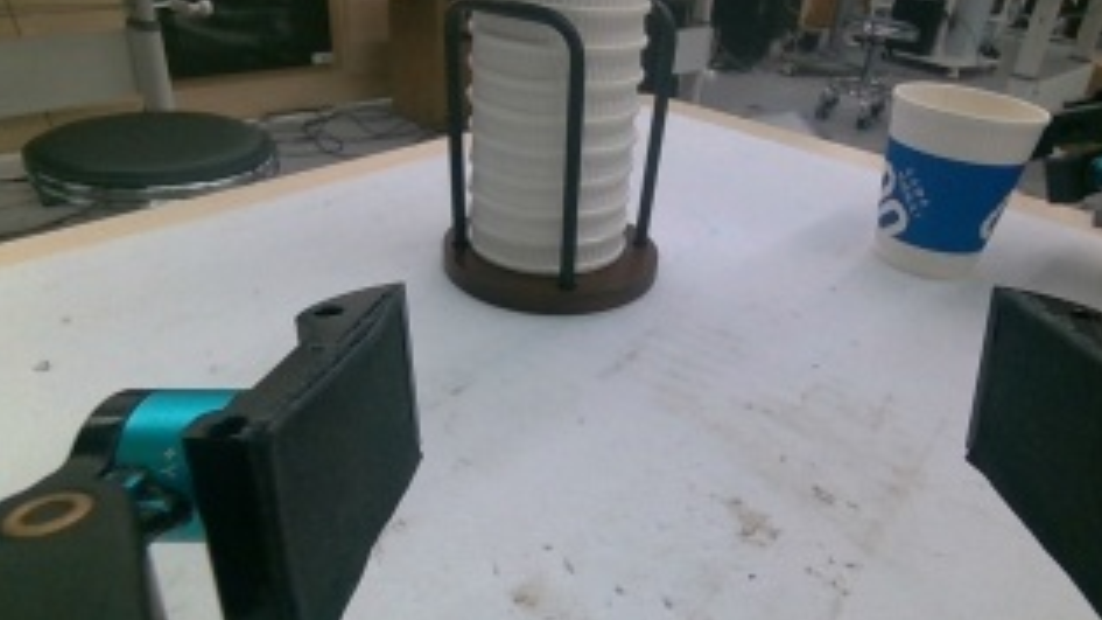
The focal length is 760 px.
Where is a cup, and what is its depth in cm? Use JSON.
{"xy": [963, 131], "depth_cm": 37.3}
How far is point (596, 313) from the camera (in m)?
0.350
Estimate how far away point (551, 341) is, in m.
0.325
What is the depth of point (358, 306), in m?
0.097
